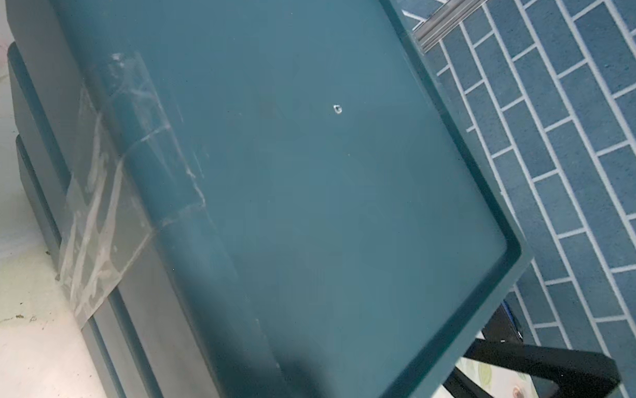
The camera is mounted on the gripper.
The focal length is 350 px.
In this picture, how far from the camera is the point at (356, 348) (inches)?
It's about 4.5 in away.
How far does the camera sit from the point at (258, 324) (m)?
I'd estimate 0.083 m.
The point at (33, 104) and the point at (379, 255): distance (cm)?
15.7 cm or so.
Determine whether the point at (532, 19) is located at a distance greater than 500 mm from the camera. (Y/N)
Y.
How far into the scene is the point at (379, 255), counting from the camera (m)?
0.138 m or so.
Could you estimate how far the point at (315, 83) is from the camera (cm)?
Roughly 14.7 cm.
